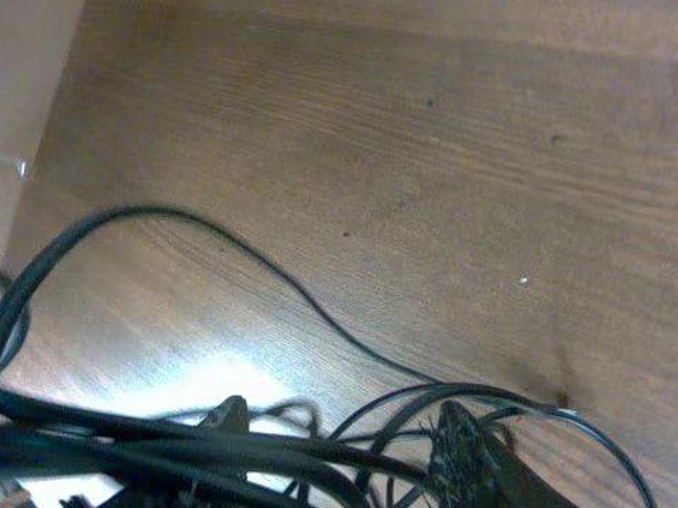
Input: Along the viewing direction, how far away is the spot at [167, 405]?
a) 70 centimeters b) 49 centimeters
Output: b
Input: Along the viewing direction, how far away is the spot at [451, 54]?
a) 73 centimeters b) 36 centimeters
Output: b
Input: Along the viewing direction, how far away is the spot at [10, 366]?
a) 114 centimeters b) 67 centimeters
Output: b
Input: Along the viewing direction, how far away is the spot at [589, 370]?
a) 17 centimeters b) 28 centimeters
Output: b
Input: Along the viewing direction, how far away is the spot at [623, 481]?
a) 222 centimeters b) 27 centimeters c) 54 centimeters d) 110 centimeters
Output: b
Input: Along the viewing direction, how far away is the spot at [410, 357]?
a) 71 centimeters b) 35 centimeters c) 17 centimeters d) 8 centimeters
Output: b
